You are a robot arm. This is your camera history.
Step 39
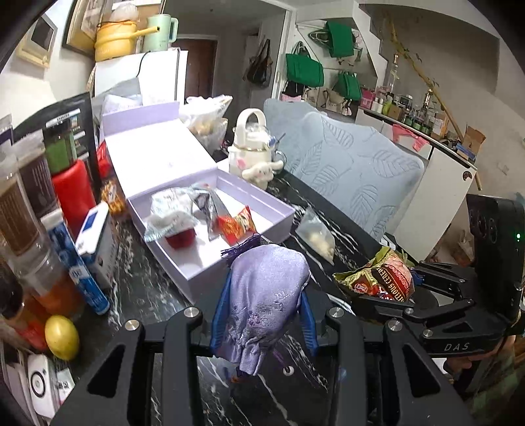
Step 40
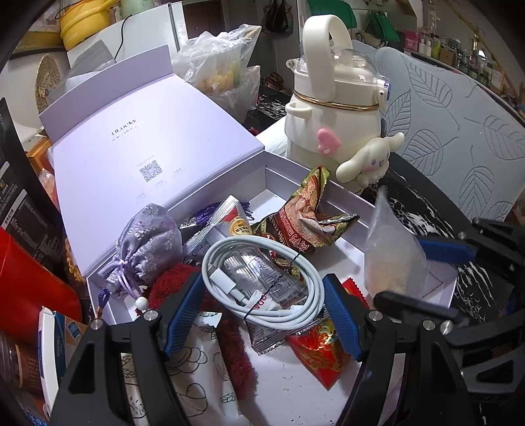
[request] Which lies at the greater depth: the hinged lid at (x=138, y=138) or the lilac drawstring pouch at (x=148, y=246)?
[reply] the hinged lid
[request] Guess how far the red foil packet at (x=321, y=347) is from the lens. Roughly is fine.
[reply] 11 centimeters
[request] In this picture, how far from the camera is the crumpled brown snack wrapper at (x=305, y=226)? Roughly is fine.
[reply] 14 centimeters
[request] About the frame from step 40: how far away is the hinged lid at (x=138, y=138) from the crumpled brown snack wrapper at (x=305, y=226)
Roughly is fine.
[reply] 20 centimeters
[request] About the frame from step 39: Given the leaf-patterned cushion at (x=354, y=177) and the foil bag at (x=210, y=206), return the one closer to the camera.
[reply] the foil bag
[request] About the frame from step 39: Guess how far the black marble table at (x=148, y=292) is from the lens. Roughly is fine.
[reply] 24 centimeters
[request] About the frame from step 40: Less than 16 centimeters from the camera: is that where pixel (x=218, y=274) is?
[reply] yes
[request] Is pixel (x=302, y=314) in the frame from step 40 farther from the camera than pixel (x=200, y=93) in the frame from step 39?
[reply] no
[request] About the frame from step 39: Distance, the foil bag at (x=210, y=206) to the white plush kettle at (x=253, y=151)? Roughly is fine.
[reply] 15 centimeters
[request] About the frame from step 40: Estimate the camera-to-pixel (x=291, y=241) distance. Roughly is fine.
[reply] 15 centimeters
